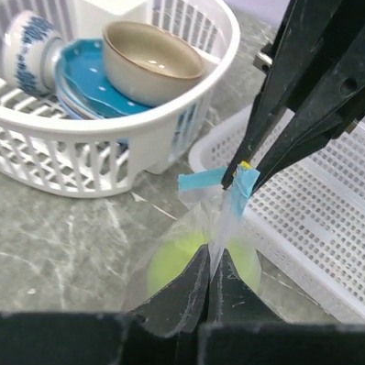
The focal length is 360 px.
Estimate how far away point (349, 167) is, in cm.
56.1
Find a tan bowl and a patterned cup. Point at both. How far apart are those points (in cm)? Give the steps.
Tan bowl: pixel (149, 54), depth ≈ 55.6 cm
Patterned cup: pixel (30, 47), depth ≈ 47.6 cm
Difference in the image plane ≈ 14.5 cm
Depth difference = 55.6 − 47.6 = 8.0 cm
Straight-line distance = √(difference in the image plane² + depth difference²) = √(14.5² + 8.0²) = 16.6 cm
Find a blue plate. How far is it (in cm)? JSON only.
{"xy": [89, 77], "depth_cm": 49.6}
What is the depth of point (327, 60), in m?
0.19
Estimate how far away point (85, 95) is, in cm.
44.4
